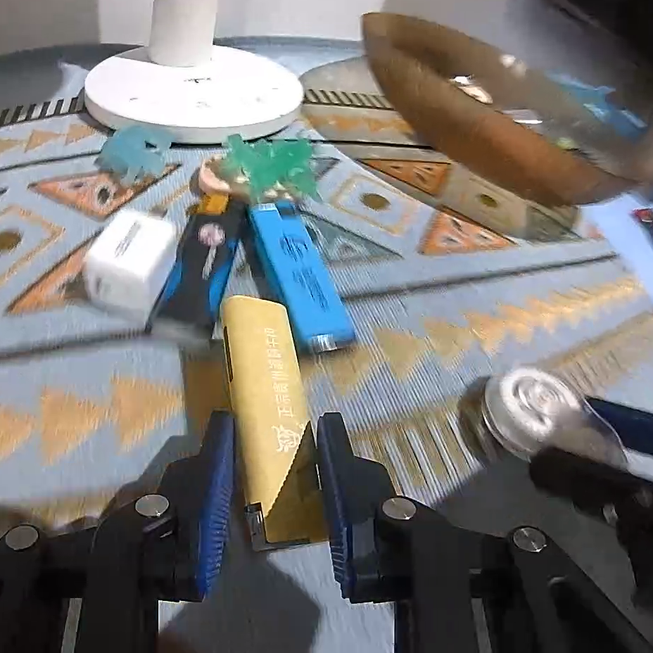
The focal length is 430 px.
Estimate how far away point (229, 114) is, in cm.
24.2
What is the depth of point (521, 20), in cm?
37.9
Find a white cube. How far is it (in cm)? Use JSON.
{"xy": [127, 264], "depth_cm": 14.4}
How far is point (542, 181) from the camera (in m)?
0.230
